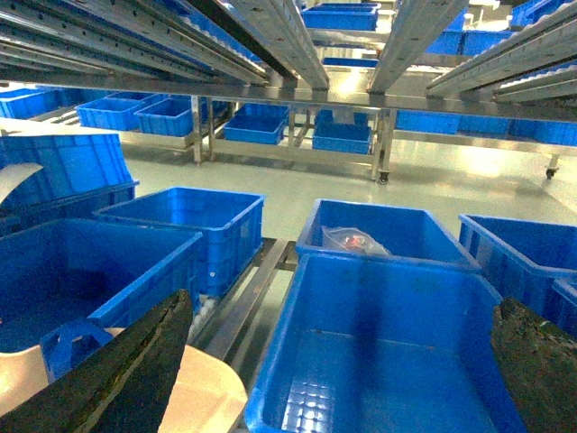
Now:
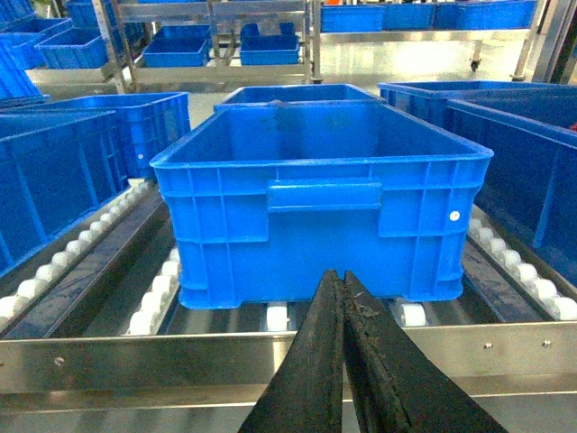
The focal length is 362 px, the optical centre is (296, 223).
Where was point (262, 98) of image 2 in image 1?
[340, 224]
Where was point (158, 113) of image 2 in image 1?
[236, 229]
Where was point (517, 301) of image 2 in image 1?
out of view
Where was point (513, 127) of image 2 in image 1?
out of view
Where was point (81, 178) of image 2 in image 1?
hidden
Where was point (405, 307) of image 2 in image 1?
out of view
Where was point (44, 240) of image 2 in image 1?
hidden
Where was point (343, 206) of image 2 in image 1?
out of view
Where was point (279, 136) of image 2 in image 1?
[358, 289]
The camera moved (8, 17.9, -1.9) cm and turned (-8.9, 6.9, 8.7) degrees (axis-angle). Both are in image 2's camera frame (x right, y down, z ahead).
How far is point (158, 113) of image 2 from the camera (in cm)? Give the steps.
In image 1: (236, 229)
Lens distortion: small
Without the rotation = (236, 229) rotated by (8.9, -6.9, -8.7) degrees = (187, 185)
Disparity in y = 185 - 113 = 72 px
Pixels from centre = 185 - 223 = -38 px
Depth = (focal length · move down - pixels from centre · move ahead) / disparity = (362 · 17.9 - (-38) · (-1.9)) / 72 = (6479.8 - 72.2) / 72 = 6407.6 / 72 = 89.0 cm
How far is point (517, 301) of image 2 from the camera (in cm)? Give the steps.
In image 1: out of view, so can't triangulate
Estimated depth ≈ 38.1 cm
